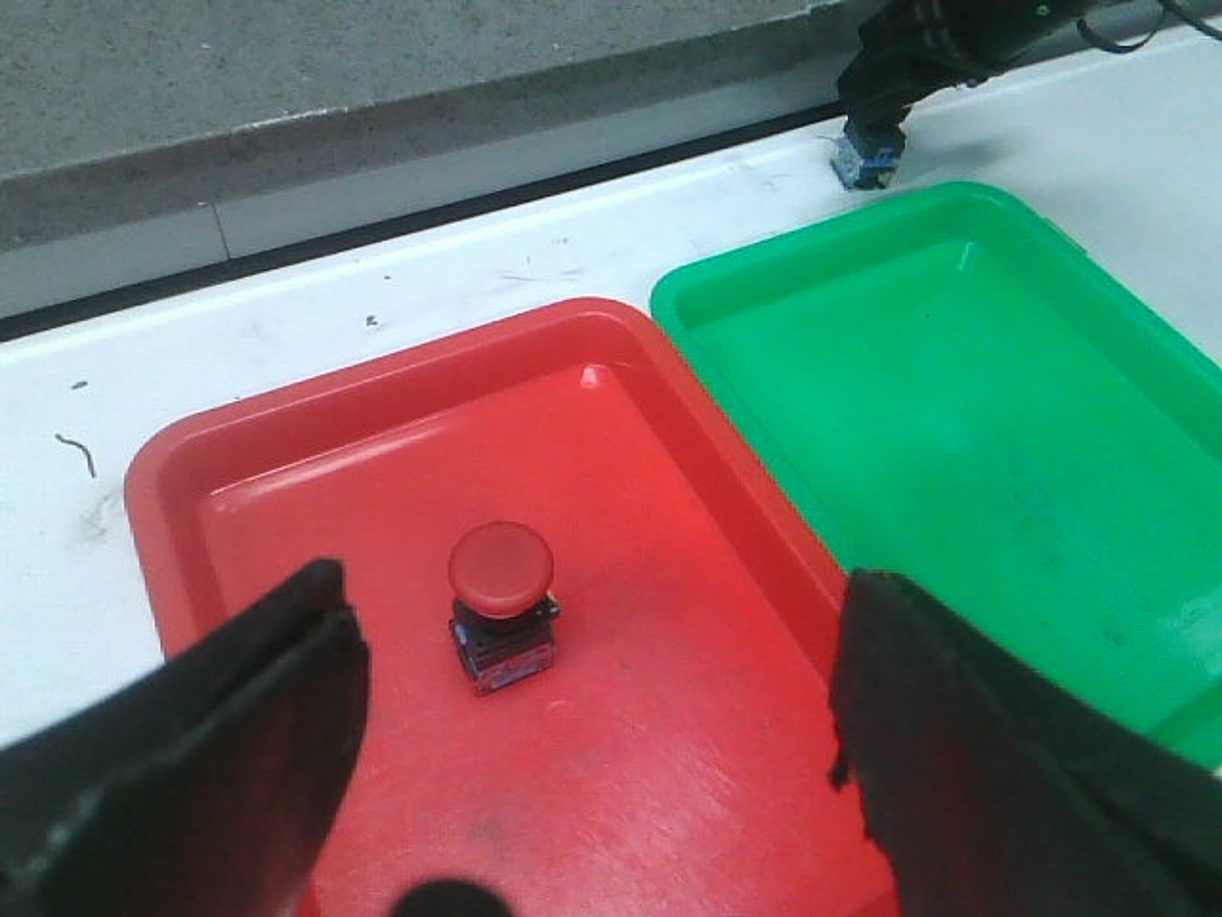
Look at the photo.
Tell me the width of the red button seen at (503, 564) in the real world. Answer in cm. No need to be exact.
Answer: About 4 centimetres
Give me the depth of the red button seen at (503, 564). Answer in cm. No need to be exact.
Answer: About 34 centimetres
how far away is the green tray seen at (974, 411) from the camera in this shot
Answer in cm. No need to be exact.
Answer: About 51 centimetres
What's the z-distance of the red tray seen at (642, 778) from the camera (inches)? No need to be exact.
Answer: About 15 inches
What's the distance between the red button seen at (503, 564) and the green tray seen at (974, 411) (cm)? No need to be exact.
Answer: About 29 centimetres
